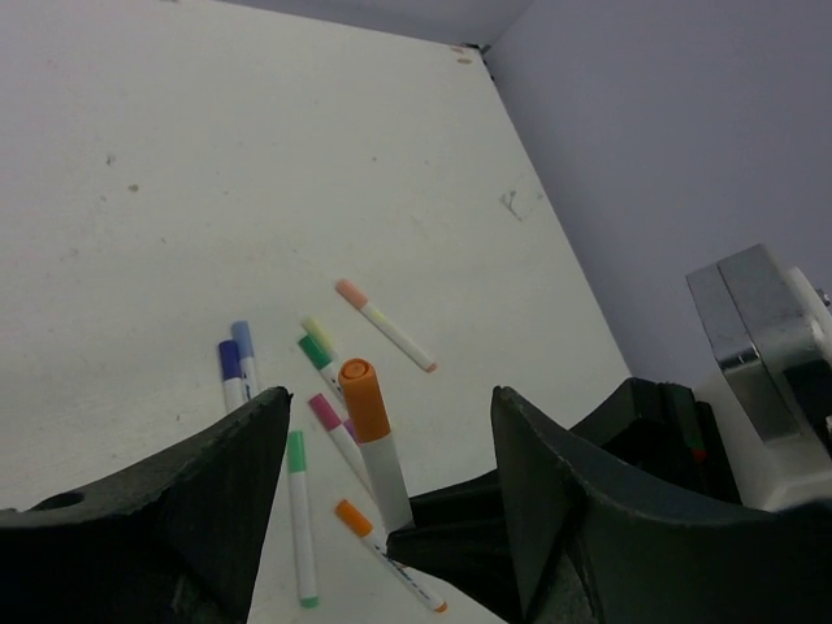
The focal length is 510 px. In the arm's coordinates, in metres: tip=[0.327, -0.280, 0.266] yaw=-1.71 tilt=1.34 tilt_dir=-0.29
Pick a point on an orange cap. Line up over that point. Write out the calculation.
Orange cap: at (359, 382)
Where the gripper would land: (353, 419)
Offset right in the picture: about -0.003 m
Offset up in the picture: about 0.010 m
Picture right, in the arm's axes = (cos(yaw), sin(yaw)) = (cos(-1.71), sin(-1.71)) = (-0.139, -0.990)
Picture up, in the arm's axes = (-sin(yaw), cos(yaw)) = (0.990, -0.139)
Move = offset right * picture right + offset up * picture up = -0.003 * (-0.139, -0.990) + 0.010 * (0.990, -0.139) = (0.010, 0.002) m
New position = tip + move = (0.327, -0.280) + (0.010, 0.002) = (0.337, -0.278) m
Length of the move = sqrt(0.010^2 + 0.002^2) = 0.010 m
Lined up already (within 0.02 m)? 0.010 < 0.02, so yes
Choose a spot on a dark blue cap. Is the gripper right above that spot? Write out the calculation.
Dark blue cap: at (229, 354)
Where the gripper would land: (353, 419)
Offset right in the picture: about 0.000 m
Offset up in the picture: about 0.098 m
Picture right, in the arm's axes = (cos(yaw), sin(yaw)) = (cos(-1.71), sin(-1.71)) = (-0.139, -0.990)
Picture up, in the arm's axes = (-sin(yaw), cos(yaw)) = (0.990, -0.139)
Move = offset right * picture right + offset up * picture up = 0.000 * (-0.139, -0.990) + 0.098 * (0.990, -0.139) = (0.097, -0.014) m
New position = tip + move = (0.327, -0.280) + (0.097, -0.014) = (0.424, -0.294) m
Length of the move = sqrt(0.097^2 + (-0.014)^2) = 0.098 m
Lined up (within 0.02 m)? 0.098 >= 0.02, so no
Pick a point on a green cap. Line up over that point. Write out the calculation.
Green cap: at (307, 343)
Where the gripper would land: (353, 419)
Offset right in the picture: about 0.061 m, after correcting for the viewing angle (in raw pixels, the point is left of the landing spot)
Offset up in the picture: about 0.122 m
Picture right, in the arm's axes = (cos(yaw), sin(yaw)) = (cos(-1.71), sin(-1.71)) = (-0.139, -0.990)
Picture up, in the arm's axes = (-sin(yaw), cos(yaw)) = (0.990, -0.139)
Move = offset right * picture right + offset up * picture up = 0.061 * (-0.139, -0.990) + 0.122 * (0.990, -0.139) = (0.112, -0.077) m
New position = tip + move = (0.327, -0.280) + (0.112, -0.077) = (0.439, -0.357) m
Length of the move = sqrt(0.112^2 + (-0.077)^2) = 0.136 m
Lined up already (within 0.02 m)? 0.136 >= 0.02, so no
